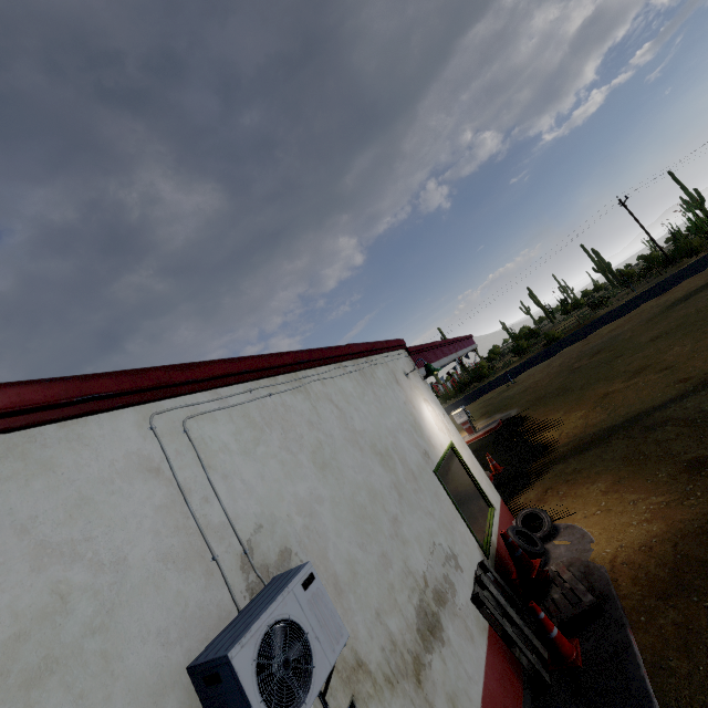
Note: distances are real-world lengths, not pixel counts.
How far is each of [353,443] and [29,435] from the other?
320 centimetres

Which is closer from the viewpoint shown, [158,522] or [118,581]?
[118,581]

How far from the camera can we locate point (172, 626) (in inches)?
78.9

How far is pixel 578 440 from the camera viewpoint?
10.6 meters

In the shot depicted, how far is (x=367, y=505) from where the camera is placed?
4035 millimetres

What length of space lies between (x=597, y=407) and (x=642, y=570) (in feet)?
27.9

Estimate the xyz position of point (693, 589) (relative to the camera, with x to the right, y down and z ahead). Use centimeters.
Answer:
(419, 290, 437)

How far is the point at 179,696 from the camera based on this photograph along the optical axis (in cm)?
186

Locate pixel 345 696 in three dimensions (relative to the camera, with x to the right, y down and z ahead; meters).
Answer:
(-0.06, 2.48, 2.57)

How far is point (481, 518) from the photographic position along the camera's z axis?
660 cm

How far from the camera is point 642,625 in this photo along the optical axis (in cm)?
437

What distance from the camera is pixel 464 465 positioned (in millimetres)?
7344

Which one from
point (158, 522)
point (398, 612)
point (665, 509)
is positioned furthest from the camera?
point (665, 509)

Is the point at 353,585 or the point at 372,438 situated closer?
the point at 353,585

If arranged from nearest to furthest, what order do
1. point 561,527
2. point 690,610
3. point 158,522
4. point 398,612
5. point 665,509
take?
point 158,522 < point 398,612 < point 690,610 < point 665,509 < point 561,527

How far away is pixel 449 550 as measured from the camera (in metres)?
4.90

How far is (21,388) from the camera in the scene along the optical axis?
2.00 metres

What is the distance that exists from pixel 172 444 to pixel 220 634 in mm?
1250

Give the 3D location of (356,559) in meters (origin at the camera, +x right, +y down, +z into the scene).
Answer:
(0.03, 1.98, 3.42)

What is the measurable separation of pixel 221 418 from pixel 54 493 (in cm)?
128

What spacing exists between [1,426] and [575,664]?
619 cm

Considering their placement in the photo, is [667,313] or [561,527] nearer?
[561,527]

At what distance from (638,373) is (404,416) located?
11774 millimetres
